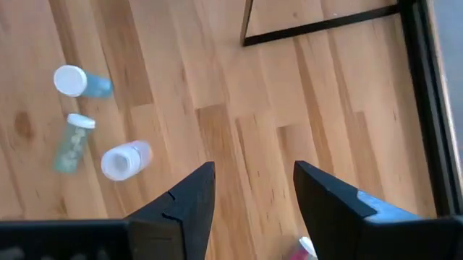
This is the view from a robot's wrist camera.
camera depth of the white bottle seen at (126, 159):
8.6 inches.
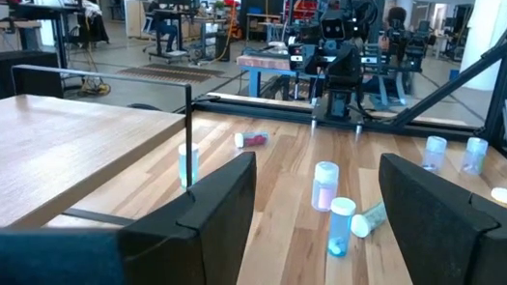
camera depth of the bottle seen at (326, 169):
16.5 inches.
